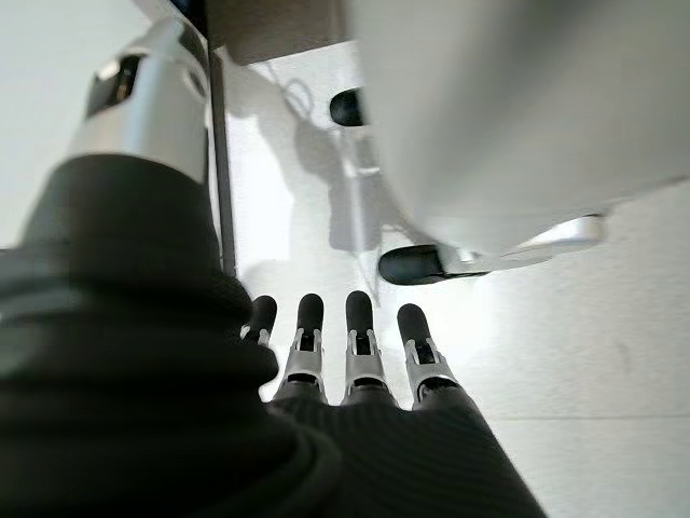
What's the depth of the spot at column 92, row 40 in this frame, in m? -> 0.361 meters.
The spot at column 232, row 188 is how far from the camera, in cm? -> 62.5 centimeters.
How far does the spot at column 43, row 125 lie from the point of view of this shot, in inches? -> 12.1 inches.
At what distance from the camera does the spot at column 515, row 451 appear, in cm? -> 50.7 centimeters.
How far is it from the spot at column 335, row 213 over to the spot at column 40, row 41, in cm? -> 43.5 centimeters.
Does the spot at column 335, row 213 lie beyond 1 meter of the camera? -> No.
